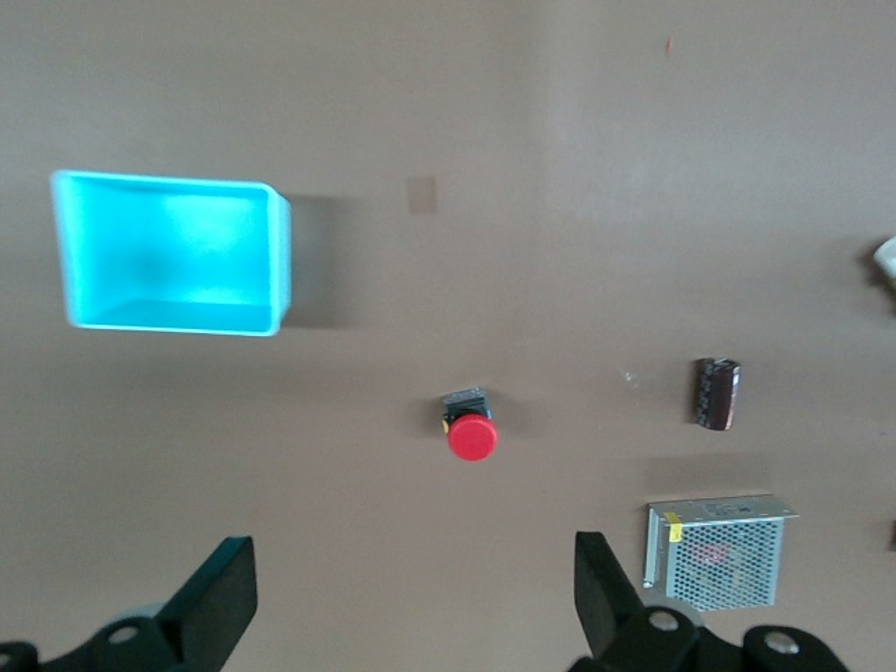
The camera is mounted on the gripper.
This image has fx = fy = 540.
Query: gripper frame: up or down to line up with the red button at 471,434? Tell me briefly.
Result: Shift down.
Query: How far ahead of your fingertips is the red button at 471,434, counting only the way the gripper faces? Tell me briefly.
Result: Looks like 25.6 cm.
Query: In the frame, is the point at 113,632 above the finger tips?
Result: No.
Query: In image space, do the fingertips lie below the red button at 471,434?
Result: Yes.
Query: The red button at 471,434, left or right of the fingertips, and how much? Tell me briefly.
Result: Looks like 2.4 cm to the right.
